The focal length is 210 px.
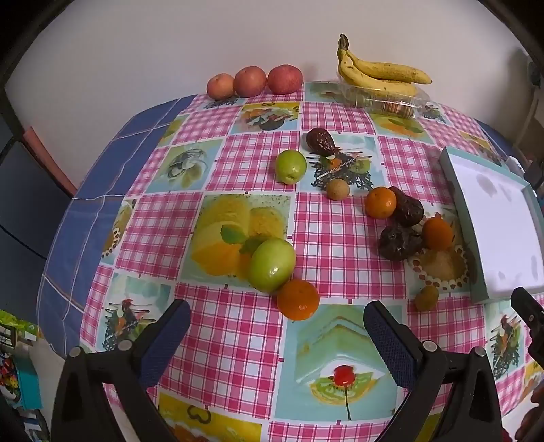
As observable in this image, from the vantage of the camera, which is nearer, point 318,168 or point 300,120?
point 318,168

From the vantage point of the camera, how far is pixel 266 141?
0.981ft

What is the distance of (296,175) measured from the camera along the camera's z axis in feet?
0.761

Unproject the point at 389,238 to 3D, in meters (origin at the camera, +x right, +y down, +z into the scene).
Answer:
(0.108, 0.000, 0.176)

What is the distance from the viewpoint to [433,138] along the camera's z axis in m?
0.265

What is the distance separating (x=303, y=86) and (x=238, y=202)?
0.368 metres

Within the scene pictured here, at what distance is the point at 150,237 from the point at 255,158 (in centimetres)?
18.4

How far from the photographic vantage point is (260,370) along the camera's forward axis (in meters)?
0.161

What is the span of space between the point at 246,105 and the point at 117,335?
0.464 metres

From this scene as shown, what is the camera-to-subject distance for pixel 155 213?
0.264 metres

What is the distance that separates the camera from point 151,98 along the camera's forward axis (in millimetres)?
466

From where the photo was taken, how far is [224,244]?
0.227 meters

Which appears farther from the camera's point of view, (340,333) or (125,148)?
(125,148)

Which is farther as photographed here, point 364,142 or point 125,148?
point 125,148

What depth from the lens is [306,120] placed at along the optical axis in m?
0.311

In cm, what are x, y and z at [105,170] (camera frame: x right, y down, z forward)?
(-41.4, -16.6, 36.3)

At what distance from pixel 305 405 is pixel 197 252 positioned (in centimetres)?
19.5

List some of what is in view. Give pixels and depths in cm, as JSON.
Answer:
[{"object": "green fruit", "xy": [271, 264], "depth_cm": 17.4}, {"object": "tablecloth", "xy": [217, 340], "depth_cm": 17.9}]
